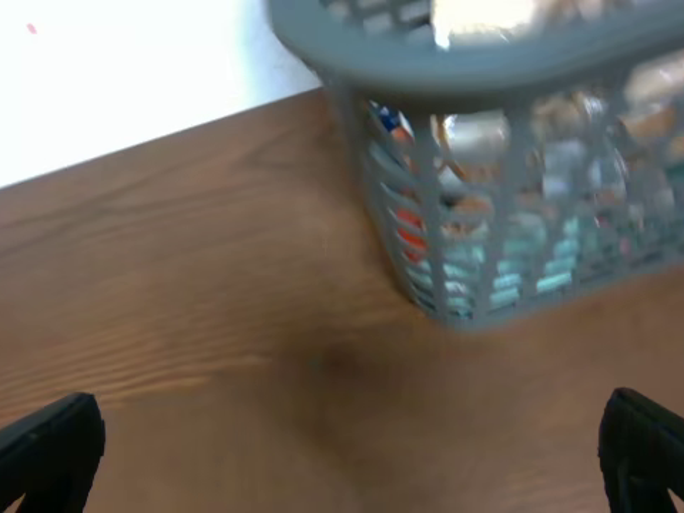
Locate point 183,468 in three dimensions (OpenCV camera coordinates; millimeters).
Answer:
(-123, 164, 350)

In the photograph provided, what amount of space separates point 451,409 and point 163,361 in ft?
0.815

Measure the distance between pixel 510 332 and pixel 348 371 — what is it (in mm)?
133

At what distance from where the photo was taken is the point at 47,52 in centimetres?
48.6

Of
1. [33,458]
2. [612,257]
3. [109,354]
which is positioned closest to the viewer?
[33,458]

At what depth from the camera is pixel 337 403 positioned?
1.187ft

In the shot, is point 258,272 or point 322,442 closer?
point 322,442

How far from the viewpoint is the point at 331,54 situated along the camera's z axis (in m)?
0.173

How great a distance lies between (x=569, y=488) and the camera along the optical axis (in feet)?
1.008

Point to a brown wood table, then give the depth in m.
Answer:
(147, 285), 0.458 m

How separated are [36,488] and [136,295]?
40.8 centimetres

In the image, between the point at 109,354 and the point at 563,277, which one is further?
the point at 109,354

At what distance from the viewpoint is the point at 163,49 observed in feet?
1.690

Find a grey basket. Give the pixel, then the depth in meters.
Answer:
(488, 79), 0.152 meters

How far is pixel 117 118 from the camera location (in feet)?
1.853

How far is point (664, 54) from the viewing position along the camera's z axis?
0.536 ft

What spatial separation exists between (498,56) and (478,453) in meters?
0.272

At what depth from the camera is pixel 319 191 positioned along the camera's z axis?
19.46 inches

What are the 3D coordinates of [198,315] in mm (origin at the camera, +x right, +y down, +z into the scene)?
(-135, 55, 428)
